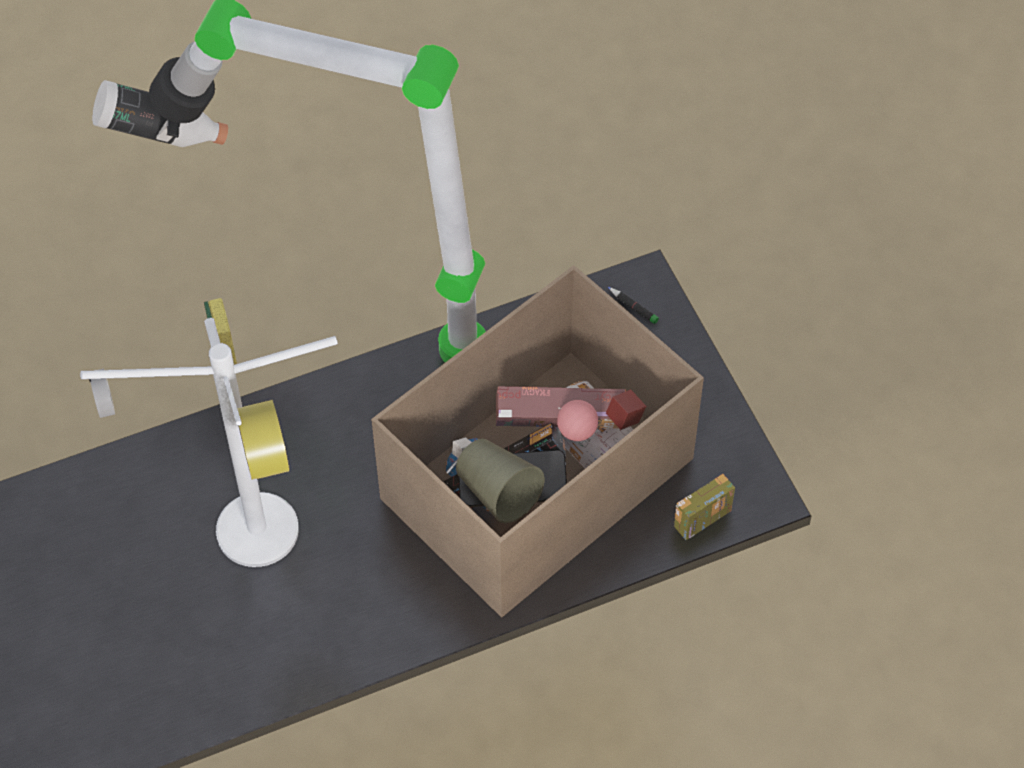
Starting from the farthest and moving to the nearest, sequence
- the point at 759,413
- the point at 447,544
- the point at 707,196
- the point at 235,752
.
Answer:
the point at 707,196 → the point at 759,413 → the point at 235,752 → the point at 447,544

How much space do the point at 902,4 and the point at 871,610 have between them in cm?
144.4

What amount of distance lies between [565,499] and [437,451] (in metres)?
0.309

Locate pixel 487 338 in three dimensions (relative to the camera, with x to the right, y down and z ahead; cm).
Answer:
(-3.4, -6.4, 306.0)

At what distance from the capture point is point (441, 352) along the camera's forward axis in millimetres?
3277

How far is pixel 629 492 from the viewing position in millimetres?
3102

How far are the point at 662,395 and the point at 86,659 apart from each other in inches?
35.08

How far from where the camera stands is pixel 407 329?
420.7 centimetres

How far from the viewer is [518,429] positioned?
10.579 feet

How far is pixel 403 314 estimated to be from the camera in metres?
4.226

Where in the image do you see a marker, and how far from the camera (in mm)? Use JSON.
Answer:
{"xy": [635, 306], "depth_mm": 3331}

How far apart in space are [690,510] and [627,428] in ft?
0.501

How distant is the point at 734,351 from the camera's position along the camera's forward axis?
417.7 cm

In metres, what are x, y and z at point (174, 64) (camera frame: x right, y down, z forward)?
(-0.461, -0.436, 2.984)

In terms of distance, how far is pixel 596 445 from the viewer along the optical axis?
10.204ft

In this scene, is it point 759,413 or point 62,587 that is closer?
point 62,587

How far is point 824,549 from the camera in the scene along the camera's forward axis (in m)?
3.948

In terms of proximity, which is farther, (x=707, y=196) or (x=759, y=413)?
(x=707, y=196)
